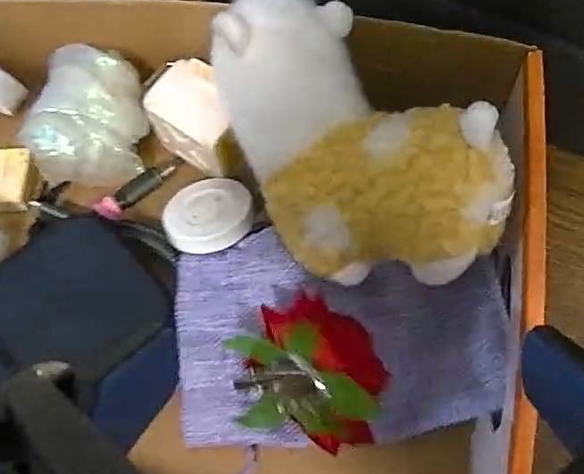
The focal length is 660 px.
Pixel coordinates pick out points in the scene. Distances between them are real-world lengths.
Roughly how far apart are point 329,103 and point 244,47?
3.7 cm

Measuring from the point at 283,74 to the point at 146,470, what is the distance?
0.170m

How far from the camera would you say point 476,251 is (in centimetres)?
21.5

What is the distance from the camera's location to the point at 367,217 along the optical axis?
0.744ft

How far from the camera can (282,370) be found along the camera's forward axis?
243 millimetres

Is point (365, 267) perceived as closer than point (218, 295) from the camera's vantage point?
Yes

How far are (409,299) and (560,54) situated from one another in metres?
0.121

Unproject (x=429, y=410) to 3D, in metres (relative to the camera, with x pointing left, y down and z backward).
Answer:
(-0.051, 0.067, -0.245)

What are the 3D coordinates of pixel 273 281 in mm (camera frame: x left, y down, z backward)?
(8, 18, -273)

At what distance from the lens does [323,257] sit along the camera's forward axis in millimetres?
250

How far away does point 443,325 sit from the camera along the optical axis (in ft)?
0.836

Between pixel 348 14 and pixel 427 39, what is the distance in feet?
0.114

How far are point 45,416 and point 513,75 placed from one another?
0.232 meters

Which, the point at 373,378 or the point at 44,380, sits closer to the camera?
the point at 44,380

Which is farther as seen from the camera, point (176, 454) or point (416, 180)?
point (176, 454)

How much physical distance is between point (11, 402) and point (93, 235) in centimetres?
18.6

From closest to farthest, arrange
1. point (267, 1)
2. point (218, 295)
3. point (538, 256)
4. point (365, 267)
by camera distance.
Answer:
point (538, 256) → point (267, 1) → point (365, 267) → point (218, 295)

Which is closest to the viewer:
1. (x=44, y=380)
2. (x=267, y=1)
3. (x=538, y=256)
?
(x=44, y=380)

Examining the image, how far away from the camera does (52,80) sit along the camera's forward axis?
27.0 cm

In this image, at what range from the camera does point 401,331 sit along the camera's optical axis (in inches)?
10.33

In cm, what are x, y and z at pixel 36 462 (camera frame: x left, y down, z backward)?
(3.2, 2.8, -7.5)

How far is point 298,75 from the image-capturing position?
23.3 centimetres

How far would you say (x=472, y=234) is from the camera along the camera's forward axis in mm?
209
